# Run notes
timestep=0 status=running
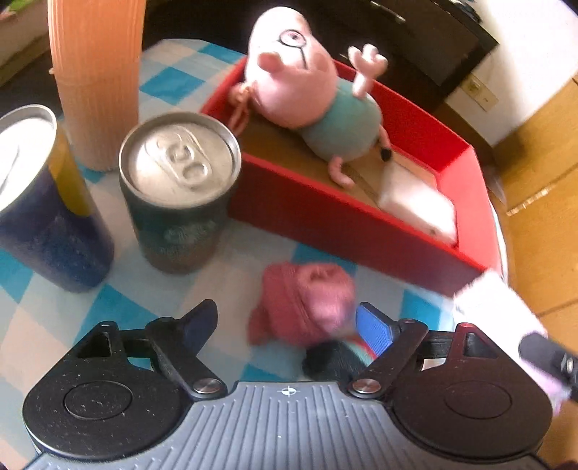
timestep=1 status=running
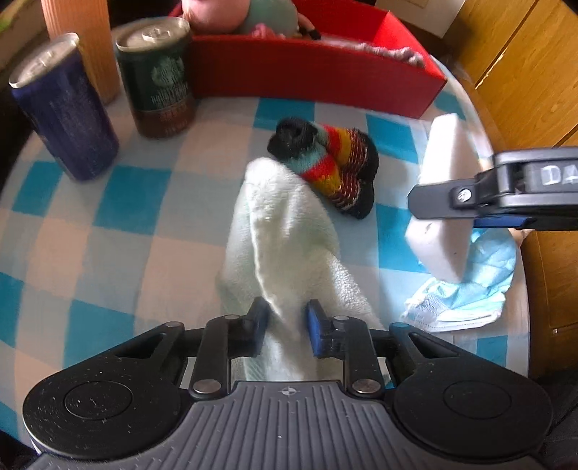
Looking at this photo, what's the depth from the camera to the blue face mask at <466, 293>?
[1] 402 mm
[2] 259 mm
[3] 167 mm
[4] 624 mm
3
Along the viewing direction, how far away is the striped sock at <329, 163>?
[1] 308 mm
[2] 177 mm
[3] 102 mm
2
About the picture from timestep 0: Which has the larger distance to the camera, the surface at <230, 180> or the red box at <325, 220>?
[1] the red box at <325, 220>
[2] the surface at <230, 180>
1
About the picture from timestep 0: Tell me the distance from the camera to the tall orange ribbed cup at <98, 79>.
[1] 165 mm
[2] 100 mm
2
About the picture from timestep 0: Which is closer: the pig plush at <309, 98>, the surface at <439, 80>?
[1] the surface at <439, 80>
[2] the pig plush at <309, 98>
2
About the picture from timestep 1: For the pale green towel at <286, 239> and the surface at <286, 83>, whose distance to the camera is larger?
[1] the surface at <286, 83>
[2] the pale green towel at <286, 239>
1
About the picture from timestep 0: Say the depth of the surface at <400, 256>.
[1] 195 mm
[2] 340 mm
1
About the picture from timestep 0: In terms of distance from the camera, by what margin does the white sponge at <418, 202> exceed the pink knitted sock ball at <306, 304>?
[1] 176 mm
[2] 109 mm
2
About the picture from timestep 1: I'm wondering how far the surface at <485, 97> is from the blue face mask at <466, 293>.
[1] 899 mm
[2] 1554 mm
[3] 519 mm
1
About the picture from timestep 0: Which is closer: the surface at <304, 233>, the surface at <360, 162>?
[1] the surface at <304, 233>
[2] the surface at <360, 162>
1
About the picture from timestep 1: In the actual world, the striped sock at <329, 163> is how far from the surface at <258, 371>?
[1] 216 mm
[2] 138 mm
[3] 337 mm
2
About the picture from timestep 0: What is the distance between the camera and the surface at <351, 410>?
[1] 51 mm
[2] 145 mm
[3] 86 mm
1
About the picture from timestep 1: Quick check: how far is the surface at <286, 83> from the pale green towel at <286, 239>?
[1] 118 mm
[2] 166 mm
2
